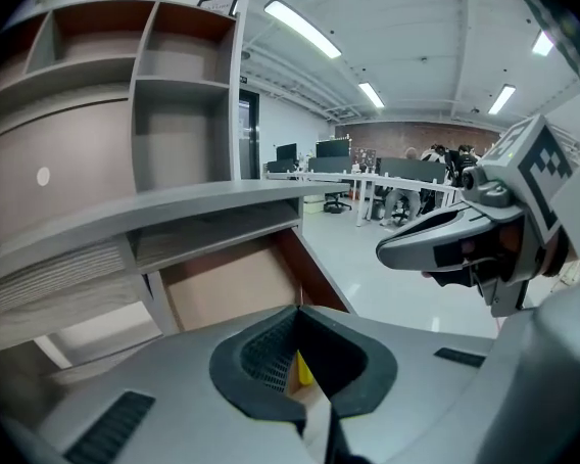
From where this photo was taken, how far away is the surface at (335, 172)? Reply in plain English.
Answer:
7.7 feet from the camera.
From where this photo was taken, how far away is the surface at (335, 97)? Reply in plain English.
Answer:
10.3 feet from the camera.
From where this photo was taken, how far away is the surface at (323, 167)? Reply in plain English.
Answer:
8.2 feet from the camera.
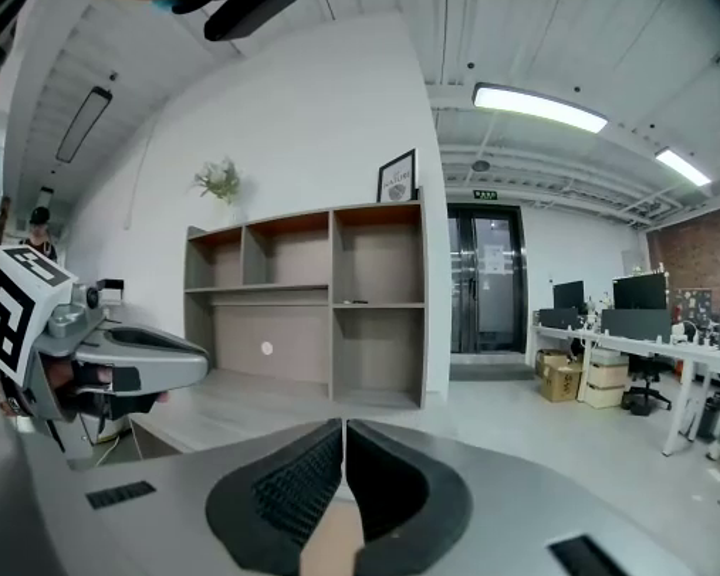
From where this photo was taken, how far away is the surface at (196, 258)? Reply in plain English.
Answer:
2.5 feet from the camera.
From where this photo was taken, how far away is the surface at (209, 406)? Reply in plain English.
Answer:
1.5 feet from the camera.
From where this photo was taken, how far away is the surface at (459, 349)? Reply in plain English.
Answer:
10.5 feet from the camera.
